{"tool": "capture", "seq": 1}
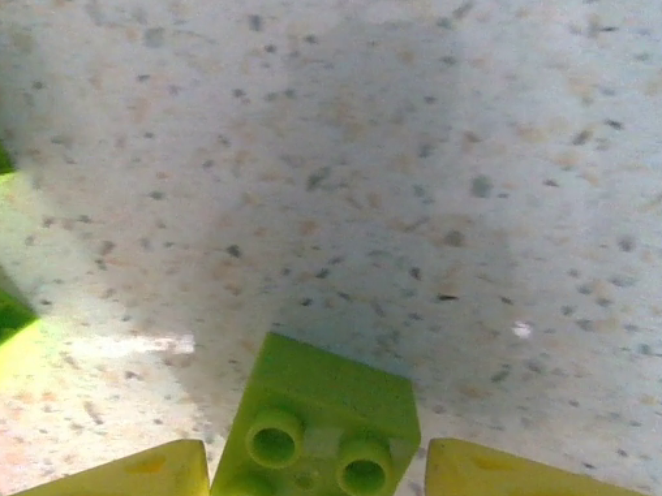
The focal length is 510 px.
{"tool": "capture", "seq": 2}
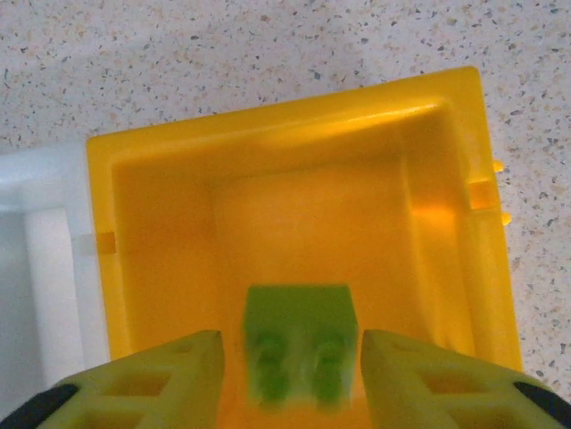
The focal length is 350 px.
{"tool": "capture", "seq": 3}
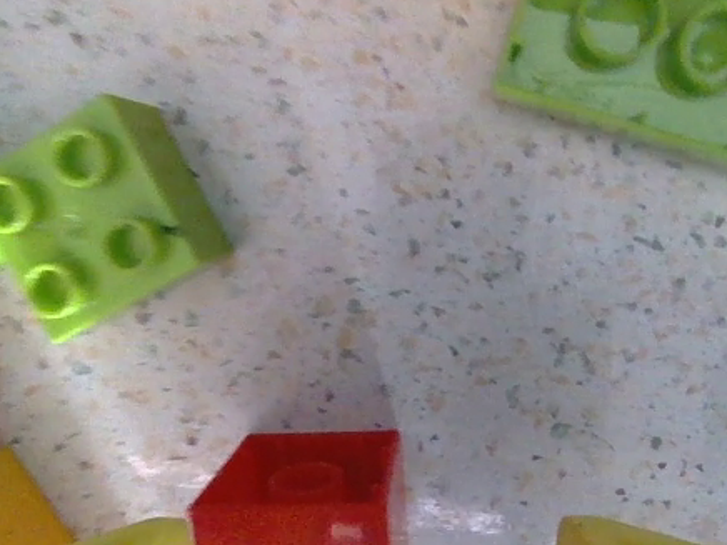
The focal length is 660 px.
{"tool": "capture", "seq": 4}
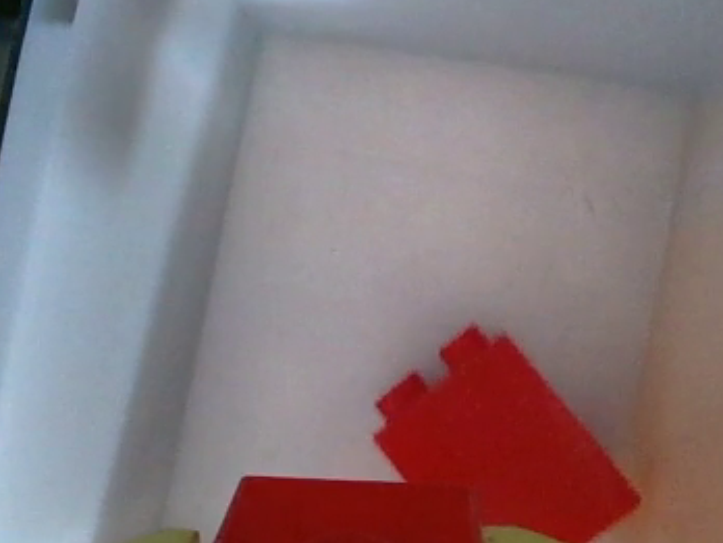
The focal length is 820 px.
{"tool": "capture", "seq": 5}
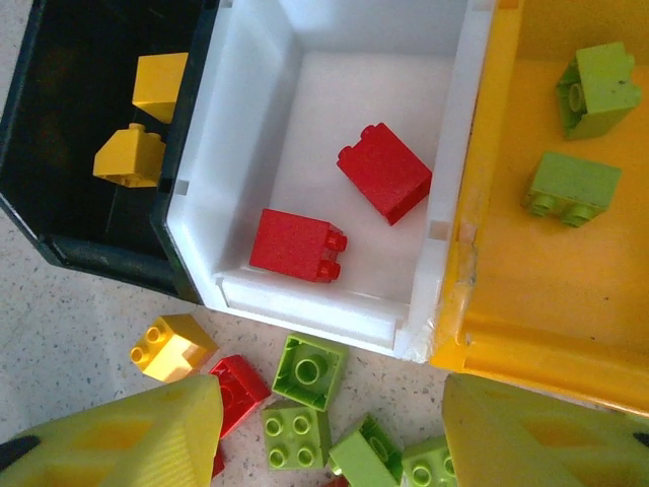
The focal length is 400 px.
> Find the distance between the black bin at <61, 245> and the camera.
0.240 m.
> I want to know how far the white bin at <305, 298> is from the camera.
0.191 m.
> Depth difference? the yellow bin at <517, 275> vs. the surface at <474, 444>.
0.127 m.
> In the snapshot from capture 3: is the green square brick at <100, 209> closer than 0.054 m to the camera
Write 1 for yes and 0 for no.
0
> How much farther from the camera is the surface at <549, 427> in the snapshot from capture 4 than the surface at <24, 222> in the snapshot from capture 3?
0.040 m.
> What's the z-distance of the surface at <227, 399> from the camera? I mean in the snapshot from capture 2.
0.170 m.
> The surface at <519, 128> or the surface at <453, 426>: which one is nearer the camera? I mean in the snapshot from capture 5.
The surface at <453, 426>.
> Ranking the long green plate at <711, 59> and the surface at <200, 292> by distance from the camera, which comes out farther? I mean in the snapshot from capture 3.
The surface at <200, 292>.
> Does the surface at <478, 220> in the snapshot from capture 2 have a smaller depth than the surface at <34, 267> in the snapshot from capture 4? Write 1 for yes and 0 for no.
1
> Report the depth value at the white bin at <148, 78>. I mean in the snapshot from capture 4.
0.136 m.
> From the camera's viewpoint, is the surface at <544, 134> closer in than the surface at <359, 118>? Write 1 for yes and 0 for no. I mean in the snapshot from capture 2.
0
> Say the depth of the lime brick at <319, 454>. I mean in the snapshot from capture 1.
0.088 m.
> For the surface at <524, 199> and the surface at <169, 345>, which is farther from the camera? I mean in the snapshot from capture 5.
The surface at <169, 345>.
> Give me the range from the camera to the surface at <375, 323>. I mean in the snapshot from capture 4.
0.185 m.
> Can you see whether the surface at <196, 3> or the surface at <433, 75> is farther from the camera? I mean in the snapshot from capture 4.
The surface at <433, 75>.
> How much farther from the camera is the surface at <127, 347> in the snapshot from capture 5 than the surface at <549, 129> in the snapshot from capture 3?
0.151 m.
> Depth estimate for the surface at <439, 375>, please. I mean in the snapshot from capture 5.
0.212 m.
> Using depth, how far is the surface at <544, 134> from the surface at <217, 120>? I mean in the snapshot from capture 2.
0.149 m.
